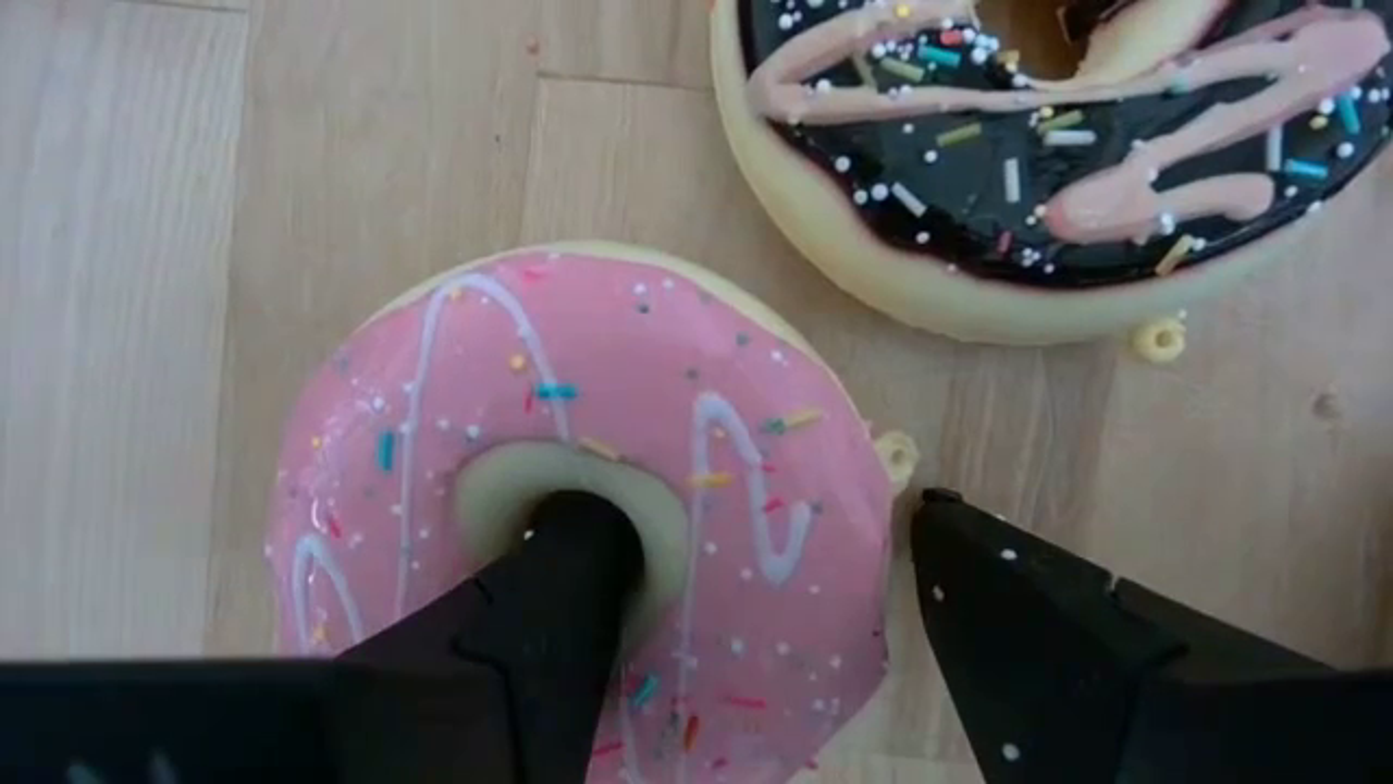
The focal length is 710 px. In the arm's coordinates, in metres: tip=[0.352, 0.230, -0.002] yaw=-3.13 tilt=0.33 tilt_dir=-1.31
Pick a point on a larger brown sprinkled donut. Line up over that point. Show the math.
Larger brown sprinkled donut: at (1045, 153)
Spot straight below the gripper: (768, 516)
Gap right in the picture ≈ 0.029 m
Gap up in the picture ≈ 0.046 m
Picture right, in the arm's axes = (cos(yaw), sin(yaw)) = (cos(-3.13), sin(-3.13)) = (-1.000, -0.012)
Picture up, in the arm's axes = (-sin(yaw), cos(yaw)) = (0.012, -1.000)
Move = gap right · picture right + gap up · picture up = 0.029 · (-1.000, -0.012) + 0.046 · (0.012, -1.000) = (-0.028, -0.046) m
New position = tip + move = (0.352, 0.230) + (-0.028, -0.046) = (0.324, 0.184) m
Distance to move = √((-0.028)² + (-0.046)²) = 0.054 m
Lined up before the move (within 0.02 m)? 0.054 ≥ 0.02, so no
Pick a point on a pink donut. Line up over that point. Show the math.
Pink donut: at (590, 480)
Spot straight below the gripper: (768, 516)
Gap right in the picture ≈ -0.020 m
Gap up in the picture ≈ 0.010 m
Picture right, in the arm's axes = (cos(yaw), sin(yaw)) = (cos(-3.13), sin(-3.13)) = (-1.000, -0.012)
Picture up, in the arm's axes = (-sin(yaw), cos(yaw)) = (0.012, -1.000)
Move = gap right · picture right + gap up · picture up = -0.020 · (-1.000, -0.012) + 0.010 · (0.012, -1.000) = (0.020, -0.010) m
New position = tip + move = (0.352, 0.230) + (0.020, -0.010) = (0.372, 0.220) m
Distance to move = √(0.020² + (-0.010)²) = 0.022 m
Lined up before the move (within 0.02 m)? 0.022 ≥ 0.02, so no
